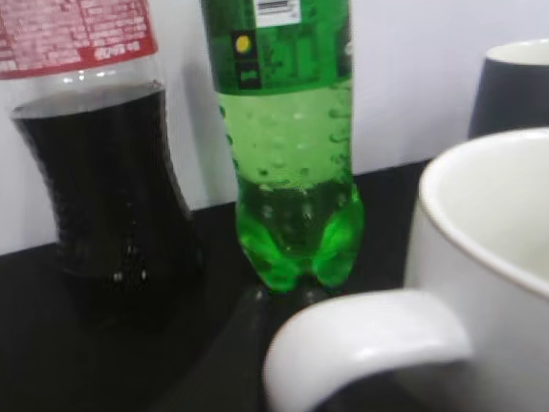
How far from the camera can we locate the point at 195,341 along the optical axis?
196 mm

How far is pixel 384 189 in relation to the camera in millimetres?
304

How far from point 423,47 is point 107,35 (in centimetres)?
22.0

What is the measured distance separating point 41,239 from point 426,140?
0.266 meters

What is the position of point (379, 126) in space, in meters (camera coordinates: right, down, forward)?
(0.072, -0.055, 0.324)

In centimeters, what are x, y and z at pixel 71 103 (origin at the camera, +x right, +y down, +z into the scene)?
(-7.2, -3.6, 16.7)

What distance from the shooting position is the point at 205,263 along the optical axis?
0.246 m

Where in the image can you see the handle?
(366,338)

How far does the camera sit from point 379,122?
0.323m

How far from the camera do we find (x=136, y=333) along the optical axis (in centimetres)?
20.6

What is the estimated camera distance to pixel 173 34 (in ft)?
0.871

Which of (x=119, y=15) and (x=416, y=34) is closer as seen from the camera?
(x=119, y=15)

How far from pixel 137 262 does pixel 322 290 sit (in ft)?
0.276

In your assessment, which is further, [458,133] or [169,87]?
[458,133]

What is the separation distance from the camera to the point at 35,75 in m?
0.161

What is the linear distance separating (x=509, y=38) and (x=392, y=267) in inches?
8.14

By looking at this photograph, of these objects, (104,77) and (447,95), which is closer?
(104,77)

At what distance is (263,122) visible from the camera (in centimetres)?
18.7
